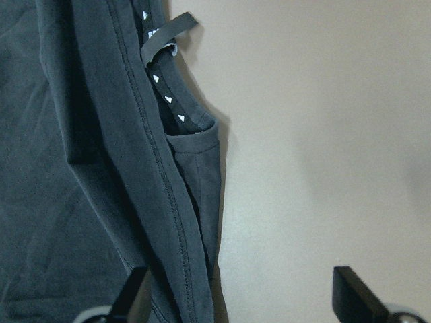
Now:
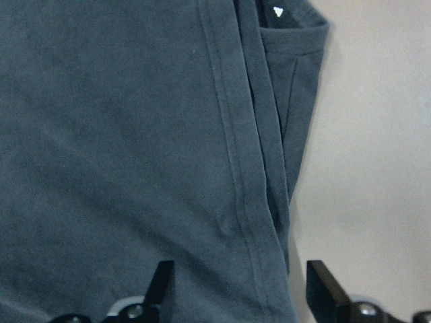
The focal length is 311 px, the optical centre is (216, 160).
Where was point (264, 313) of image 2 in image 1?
out of view
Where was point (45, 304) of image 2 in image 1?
out of view
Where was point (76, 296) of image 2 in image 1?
out of view
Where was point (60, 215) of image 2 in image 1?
out of view
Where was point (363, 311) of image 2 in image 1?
on the gripper
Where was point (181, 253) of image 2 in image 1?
out of view
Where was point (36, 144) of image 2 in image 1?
out of view
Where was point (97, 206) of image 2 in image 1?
out of view
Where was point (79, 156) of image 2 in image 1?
out of view
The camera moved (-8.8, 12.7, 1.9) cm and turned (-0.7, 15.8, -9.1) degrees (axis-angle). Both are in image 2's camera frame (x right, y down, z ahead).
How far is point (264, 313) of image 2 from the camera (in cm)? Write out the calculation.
In image 1: out of view, so can't triangulate
Estimated depth: about 19.3 cm
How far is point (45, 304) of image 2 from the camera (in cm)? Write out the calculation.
In image 1: out of view, so can't triangulate
Estimated depth: about 20.2 cm
